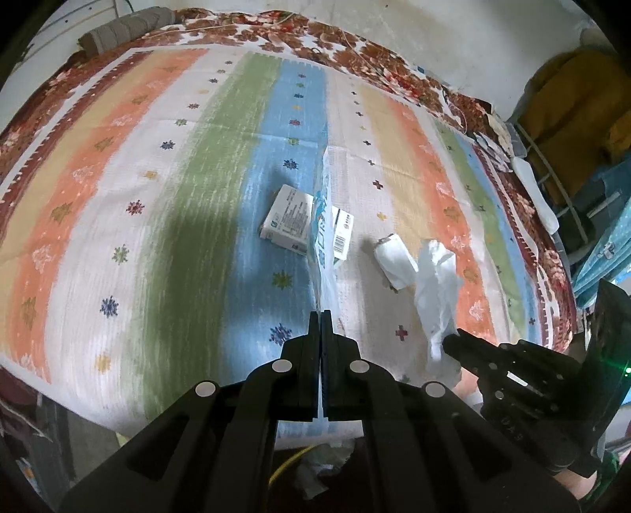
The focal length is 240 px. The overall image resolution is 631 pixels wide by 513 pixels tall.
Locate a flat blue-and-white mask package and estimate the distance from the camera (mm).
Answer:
(322, 236), 140 mm

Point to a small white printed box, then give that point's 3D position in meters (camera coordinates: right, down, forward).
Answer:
[290,220], at (-0.032, -0.045, 0.266)

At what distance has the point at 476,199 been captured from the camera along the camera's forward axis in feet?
1.749

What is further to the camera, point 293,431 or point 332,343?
point 293,431

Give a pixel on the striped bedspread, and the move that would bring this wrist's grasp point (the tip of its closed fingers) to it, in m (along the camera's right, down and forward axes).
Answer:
(157, 197), offset (-0.198, -0.113, 0.111)

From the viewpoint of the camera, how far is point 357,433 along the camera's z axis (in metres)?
0.224

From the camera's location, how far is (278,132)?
36.0cm

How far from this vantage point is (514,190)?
728 mm

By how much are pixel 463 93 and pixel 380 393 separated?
139.5 cm

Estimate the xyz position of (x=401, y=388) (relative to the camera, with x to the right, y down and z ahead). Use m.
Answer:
(0.027, 0.042, 0.069)

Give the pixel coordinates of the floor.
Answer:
[345,490]

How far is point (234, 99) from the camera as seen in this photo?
364 millimetres

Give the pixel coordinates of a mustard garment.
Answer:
(568, 106)

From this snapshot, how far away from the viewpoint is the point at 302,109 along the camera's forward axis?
414 millimetres

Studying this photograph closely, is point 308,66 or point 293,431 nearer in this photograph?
point 293,431

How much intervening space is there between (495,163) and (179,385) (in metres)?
1.167

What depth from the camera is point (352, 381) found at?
0.073 metres

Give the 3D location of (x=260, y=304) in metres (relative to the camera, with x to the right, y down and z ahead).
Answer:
(-0.060, 0.044, 0.241)

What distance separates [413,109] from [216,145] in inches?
26.13

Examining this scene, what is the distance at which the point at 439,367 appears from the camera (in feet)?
0.567

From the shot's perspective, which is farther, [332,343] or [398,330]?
[398,330]

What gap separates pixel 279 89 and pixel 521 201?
958 mm
